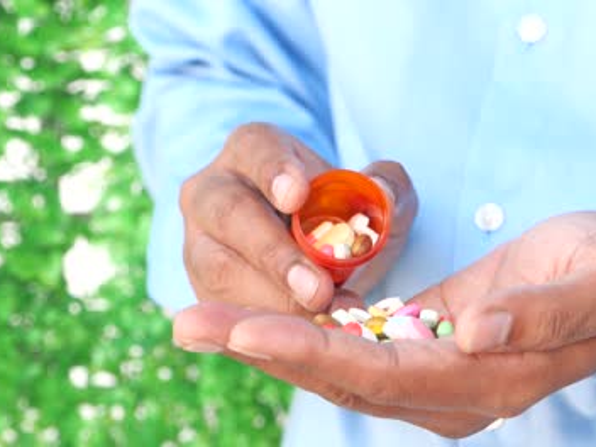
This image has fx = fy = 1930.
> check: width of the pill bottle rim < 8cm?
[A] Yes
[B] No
[A] Yes
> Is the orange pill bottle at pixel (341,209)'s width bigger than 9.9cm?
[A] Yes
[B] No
[B] No
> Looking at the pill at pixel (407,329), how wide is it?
0.9cm
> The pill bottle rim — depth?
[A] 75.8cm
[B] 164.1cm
[A] 75.8cm
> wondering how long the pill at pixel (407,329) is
1.9cm
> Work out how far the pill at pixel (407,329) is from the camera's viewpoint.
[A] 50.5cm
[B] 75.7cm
[B] 75.7cm
